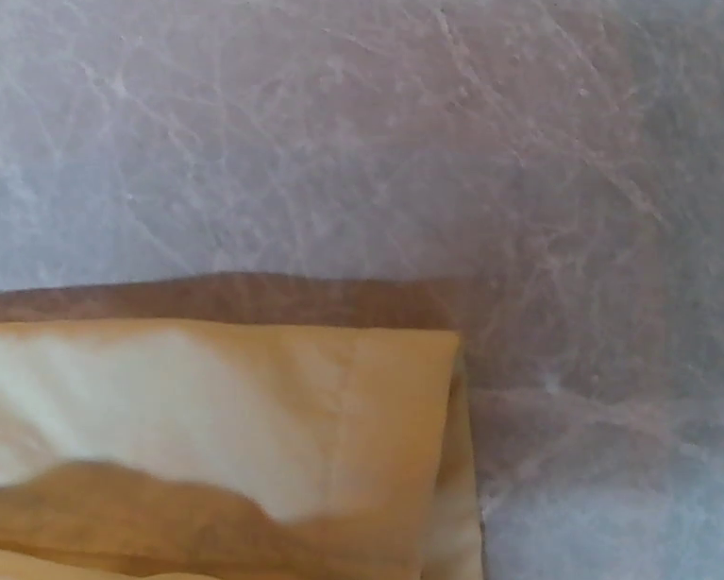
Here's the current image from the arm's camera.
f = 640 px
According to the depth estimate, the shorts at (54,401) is 12.5 cm from the camera.
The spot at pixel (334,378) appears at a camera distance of 12.3 cm.
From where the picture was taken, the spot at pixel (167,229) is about 13.2 cm away.
